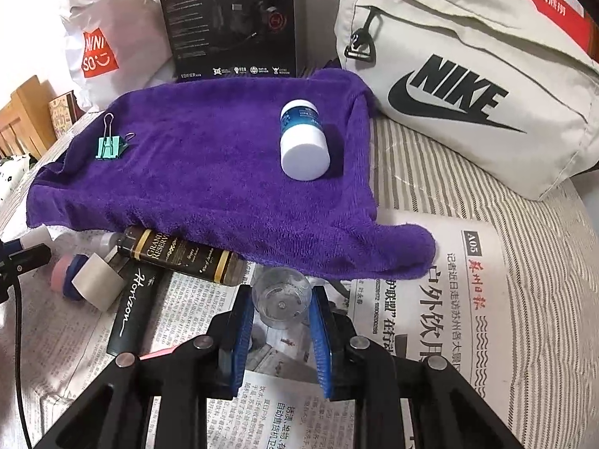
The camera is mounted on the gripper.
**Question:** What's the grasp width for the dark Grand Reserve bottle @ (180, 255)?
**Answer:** ~0.8 inches

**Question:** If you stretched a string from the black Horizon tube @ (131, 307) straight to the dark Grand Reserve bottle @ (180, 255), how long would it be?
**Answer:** ~1.8 inches

